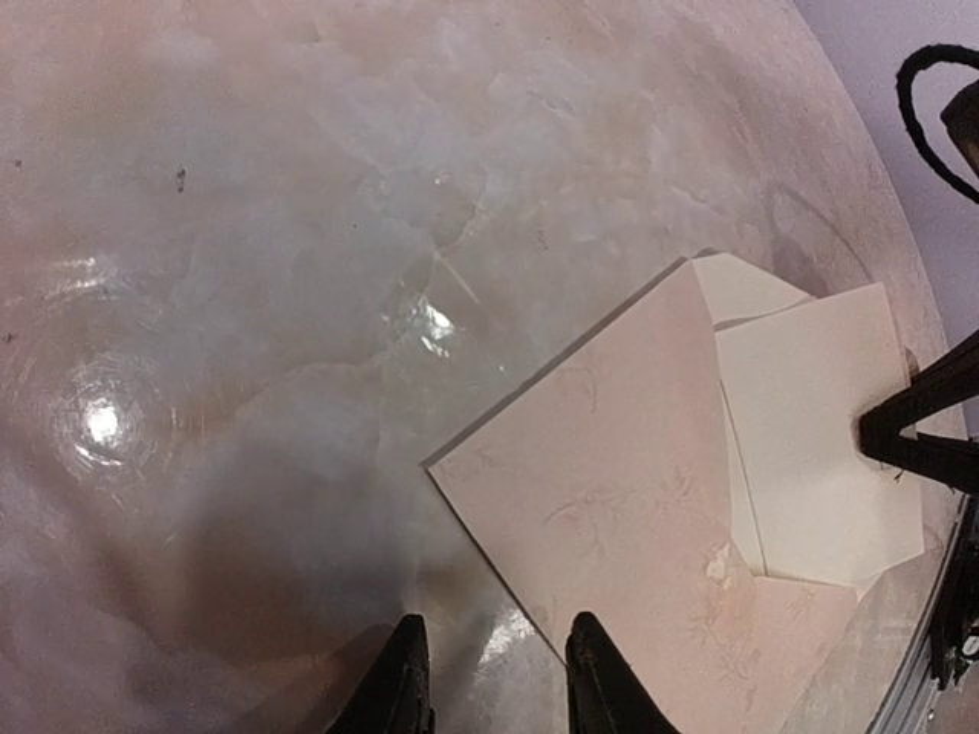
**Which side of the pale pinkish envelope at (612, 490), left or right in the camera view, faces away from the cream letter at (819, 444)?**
left

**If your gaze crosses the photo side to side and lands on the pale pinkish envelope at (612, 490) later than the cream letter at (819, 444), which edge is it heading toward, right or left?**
left

